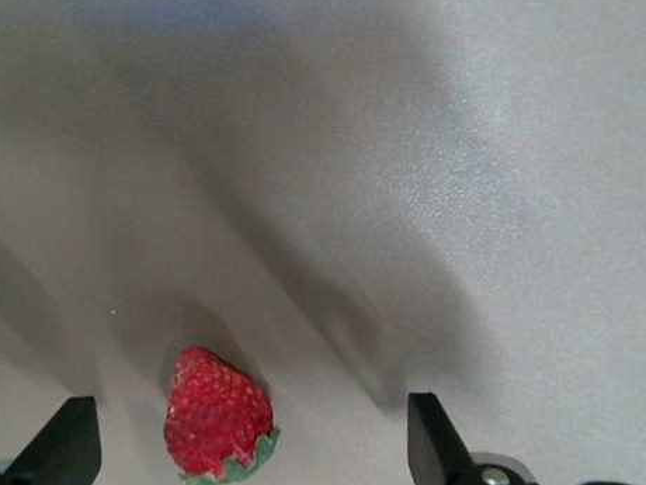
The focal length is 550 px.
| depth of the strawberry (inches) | 5 |
